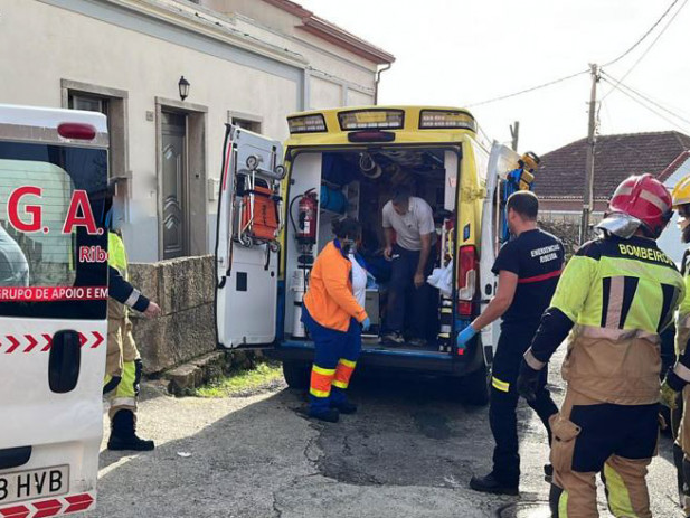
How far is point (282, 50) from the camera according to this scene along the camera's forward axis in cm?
1259

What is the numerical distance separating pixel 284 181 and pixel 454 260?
5.47 feet

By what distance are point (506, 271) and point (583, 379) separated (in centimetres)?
118

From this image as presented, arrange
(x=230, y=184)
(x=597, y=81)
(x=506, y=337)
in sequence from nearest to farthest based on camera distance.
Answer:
(x=506, y=337), (x=230, y=184), (x=597, y=81)

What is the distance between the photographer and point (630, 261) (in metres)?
3.37

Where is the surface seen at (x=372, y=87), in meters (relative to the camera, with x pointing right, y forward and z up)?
(0.64, 16.57, 3.96)

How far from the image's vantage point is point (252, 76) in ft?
39.2

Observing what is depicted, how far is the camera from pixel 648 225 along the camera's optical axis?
3.53 m

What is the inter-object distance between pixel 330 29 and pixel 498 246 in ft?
28.9

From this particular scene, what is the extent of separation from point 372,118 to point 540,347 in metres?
3.11

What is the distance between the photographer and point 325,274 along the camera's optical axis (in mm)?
5752

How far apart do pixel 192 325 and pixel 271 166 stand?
1.93 meters

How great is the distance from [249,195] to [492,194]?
1.98 meters

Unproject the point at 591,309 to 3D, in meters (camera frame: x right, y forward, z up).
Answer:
(1.16, 3.40, -0.24)

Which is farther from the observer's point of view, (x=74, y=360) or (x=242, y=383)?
(x=242, y=383)

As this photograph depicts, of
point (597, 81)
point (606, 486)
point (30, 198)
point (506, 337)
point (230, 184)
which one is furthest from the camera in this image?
point (597, 81)

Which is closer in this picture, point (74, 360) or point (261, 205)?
point (74, 360)

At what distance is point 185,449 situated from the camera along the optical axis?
496cm

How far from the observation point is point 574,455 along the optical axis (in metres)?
3.38

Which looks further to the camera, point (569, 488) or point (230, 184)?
point (230, 184)

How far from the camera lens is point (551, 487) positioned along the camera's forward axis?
3.81 metres

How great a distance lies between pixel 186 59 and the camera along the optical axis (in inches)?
410

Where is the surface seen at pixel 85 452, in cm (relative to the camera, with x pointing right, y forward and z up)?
(-116, 315, -86)
